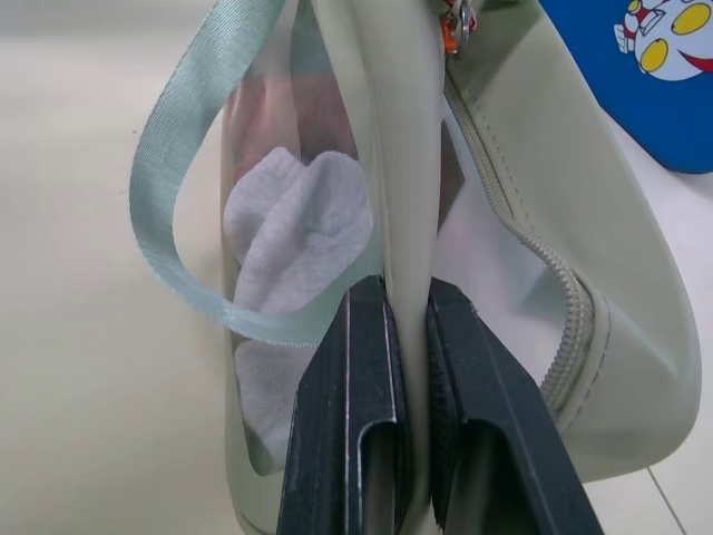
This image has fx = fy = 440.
Guess how far the spot at pixel (505, 173) is from the lens.
0.111 meters
Could you work out the distance between the spot at pixel (599, 295) and the spot at pixel (481, 89)?
0.065 meters
Please tell me the depth of the spot at pixel (603, 416) as seen from the camera.
0.078 meters
I want to know how far the spot at pixel (648, 55) is from the camera.
0.380 meters
